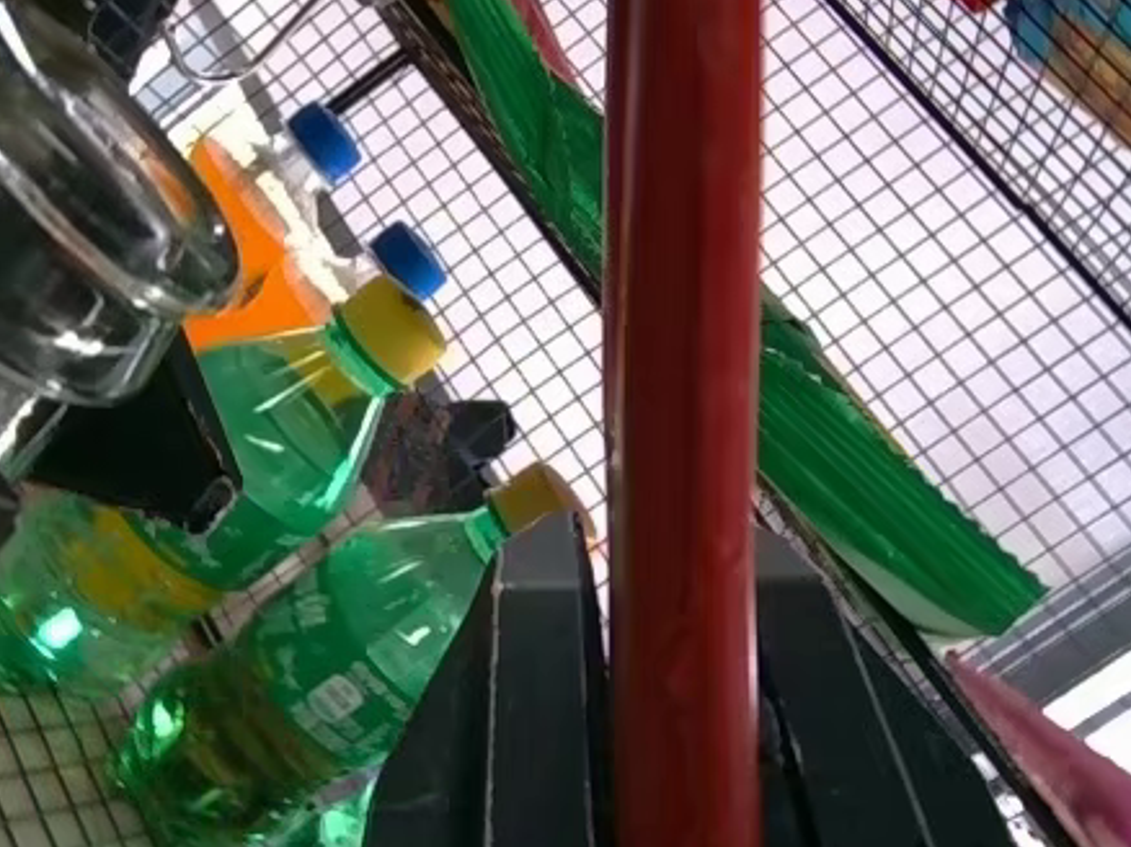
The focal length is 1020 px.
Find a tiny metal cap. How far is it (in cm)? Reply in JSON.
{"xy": [404, 339], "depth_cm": 27.2}
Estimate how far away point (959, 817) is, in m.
0.06
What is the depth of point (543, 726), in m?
0.07
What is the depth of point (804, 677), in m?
0.07
